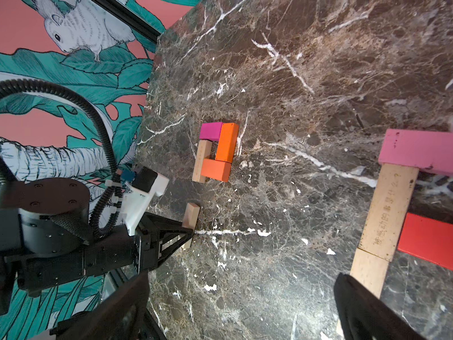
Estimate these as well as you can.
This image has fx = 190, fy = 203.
Counting only the direction the gripper points, the magenta block seen at (211,129) is ahead of the jaw tips by 28 cm.
The distance from the camera to the plain tan wooden plank seen at (392,196) is 16 cm.
Aiming the tool tip at the plain tan wooden plank seen at (392,196) without moving forward requires 13 cm to the right and 0 cm up.
Before approaching the orange block seen at (229,128), the arm must first move 2 cm to the left and 1 cm up.
Only counting the approach direction, the orange block seen at (229,128) is forward of the fingertip plane by 25 cm.
Relative to the end effector, the magenta block seen at (211,129) falls on the left.
